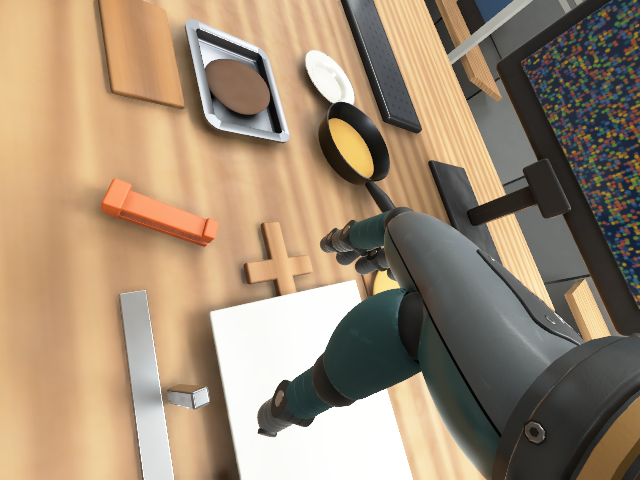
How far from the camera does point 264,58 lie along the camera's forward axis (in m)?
0.437

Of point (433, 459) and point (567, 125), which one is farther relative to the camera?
point (567, 125)

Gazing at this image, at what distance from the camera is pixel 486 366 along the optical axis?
0.224 ft

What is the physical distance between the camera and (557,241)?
2.308 meters

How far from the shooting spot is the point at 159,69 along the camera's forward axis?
12.99 inches

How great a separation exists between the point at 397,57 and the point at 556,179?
0.534 meters

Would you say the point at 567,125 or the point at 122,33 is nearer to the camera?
the point at 122,33

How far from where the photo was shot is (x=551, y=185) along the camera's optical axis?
60.2cm

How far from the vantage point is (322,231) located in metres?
0.421

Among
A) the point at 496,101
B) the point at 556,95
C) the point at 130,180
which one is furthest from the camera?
the point at 496,101

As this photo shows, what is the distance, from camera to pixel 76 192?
9.83 inches

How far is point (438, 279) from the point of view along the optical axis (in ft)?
0.302

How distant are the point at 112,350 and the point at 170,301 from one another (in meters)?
0.055

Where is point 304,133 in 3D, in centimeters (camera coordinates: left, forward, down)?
(2.4, 46.7, -16.8)

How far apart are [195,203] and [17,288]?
15.2cm

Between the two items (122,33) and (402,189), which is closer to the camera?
(122,33)

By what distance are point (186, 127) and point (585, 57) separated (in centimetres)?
71.5

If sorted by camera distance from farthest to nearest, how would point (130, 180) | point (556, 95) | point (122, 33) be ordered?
1. point (556, 95)
2. point (122, 33)
3. point (130, 180)

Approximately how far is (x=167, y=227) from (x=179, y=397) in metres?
0.148

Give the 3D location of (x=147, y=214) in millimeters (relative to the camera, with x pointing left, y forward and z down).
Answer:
(150, 258, -22)

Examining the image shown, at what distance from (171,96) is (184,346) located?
10.48 inches

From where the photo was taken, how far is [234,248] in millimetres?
325

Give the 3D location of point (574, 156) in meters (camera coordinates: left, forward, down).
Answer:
(-0.493, 0.572, -0.162)
